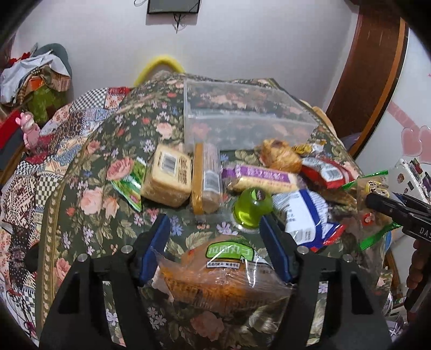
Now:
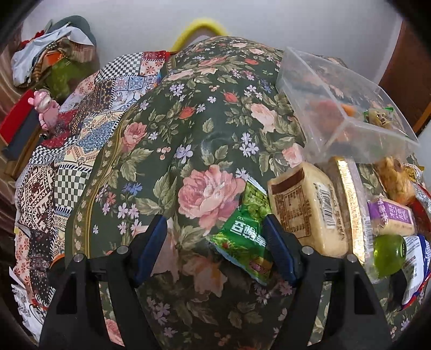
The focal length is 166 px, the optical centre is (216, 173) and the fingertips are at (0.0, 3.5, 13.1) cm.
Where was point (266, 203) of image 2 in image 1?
[143, 168]
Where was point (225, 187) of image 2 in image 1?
[129, 166]
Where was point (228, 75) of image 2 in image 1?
[149, 107]
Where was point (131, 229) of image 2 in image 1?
[83, 192]
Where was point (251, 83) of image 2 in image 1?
[163, 110]
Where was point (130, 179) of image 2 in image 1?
[87, 170]
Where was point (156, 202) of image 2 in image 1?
[98, 179]
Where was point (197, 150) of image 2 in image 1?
[120, 150]
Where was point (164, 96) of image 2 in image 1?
[111, 123]
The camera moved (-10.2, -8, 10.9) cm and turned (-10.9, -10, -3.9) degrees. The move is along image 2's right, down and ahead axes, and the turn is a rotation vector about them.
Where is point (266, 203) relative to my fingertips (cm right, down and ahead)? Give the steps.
In image 1: (143, 168)
Lens distortion: too large to triangulate
Depth: about 12.5 cm
Right of the camera = (x - centre x) * depth / focal length = (266 - 216) * 12.5 / 166 = 3.8 cm
Down from the camera = (y - centre y) * depth / focal length = (203 - 173) * 12.5 / 166 = 2.3 cm
From the fingertips = (right, down, depth) - fingertips = (3.8, 2.3, 12.5) - (0.0, 3.5, 13.1) = (3.8, -1.2, -0.6) cm
If I closed now, would that point be between the fingertips? maybe
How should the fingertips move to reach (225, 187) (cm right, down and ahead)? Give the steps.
In image 1: (129, 166)
Lens distortion: too large to triangulate
Depth: about 14.9 cm
Right of the camera = (x - centre x) * depth / focal length = (225 - 216) * 14.9 / 166 = 0.8 cm
Down from the camera = (y - centre y) * depth / focal length = (187 - 173) * 14.9 / 166 = 1.3 cm
From the fingertips = (right, down, depth) - fingertips = (0.8, 1.3, 14.9) - (0.0, 3.5, 13.1) = (0.8, -2.2, 1.8) cm
If I closed now, would that point be between the fingertips? no
